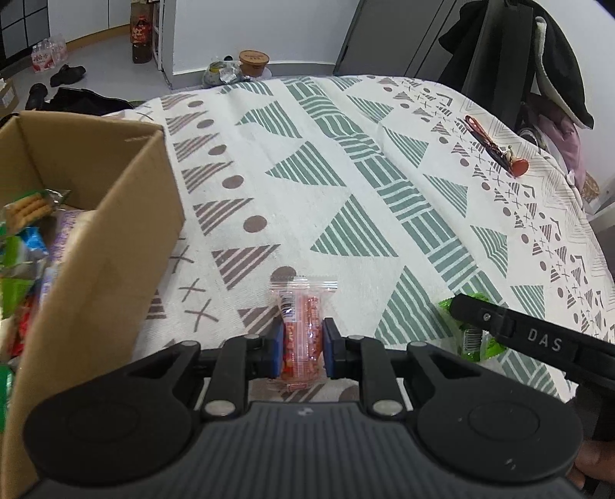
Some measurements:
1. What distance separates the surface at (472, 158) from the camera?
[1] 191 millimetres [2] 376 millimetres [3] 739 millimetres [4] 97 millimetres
2
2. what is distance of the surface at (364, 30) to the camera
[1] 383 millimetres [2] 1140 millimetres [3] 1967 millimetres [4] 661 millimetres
2
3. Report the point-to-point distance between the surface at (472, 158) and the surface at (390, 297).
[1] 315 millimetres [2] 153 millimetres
1
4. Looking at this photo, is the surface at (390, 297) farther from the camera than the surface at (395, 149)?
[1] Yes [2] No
2
